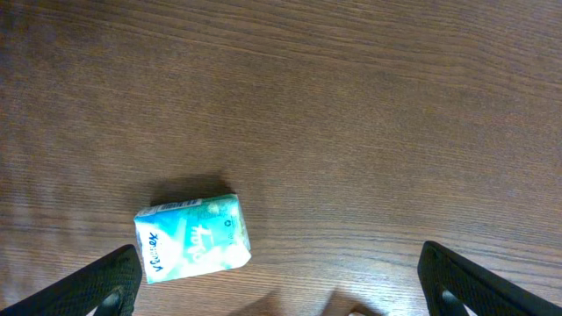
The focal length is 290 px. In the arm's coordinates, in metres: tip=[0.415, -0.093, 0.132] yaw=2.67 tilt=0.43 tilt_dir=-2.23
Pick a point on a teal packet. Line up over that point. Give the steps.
Teal packet: pixel (191, 233)
Spot straight below the gripper: (266, 193)
Offset right in the picture ≈ -0.054 m
Offset up in the picture ≈ -0.024 m
Picture right, in the arm's axes = (cos(yaw), sin(yaw)) = (cos(2.67), sin(2.67)) = (-0.891, 0.454)
Picture up, in the arm's axes = (-sin(yaw), cos(yaw)) = (-0.454, -0.891)
Move = offset right * picture right + offset up * picture up = -0.054 * (-0.891, 0.454) + (-0.024) * (-0.454, -0.891) = (0.059, -0.003) m
Target = tip + move = (0.415, -0.093) + (0.059, -0.003) = (0.474, -0.096) m
Distance to move = sqrt(0.059^2 + (-0.003)^2) = 0.059 m
Lined up to begin with (within 0.02 m)? 0.059 >= 0.02, so no
